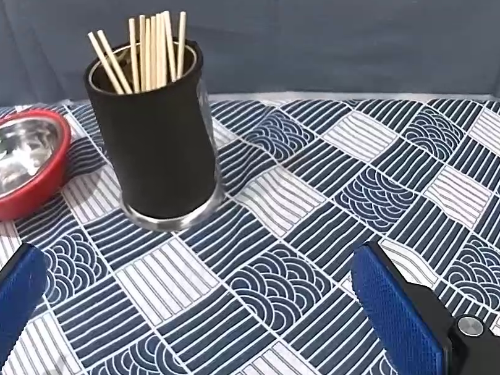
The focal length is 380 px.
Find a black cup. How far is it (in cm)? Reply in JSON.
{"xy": [158, 134], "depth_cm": 31.8}
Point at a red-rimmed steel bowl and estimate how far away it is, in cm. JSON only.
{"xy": [10, 167], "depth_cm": 47.3}
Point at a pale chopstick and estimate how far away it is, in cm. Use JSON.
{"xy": [100, 62], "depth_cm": 35.2}
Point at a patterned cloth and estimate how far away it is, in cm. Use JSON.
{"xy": [206, 368], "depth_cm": 26.8}
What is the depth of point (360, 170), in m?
0.408
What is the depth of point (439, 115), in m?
0.438
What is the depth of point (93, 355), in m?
0.286
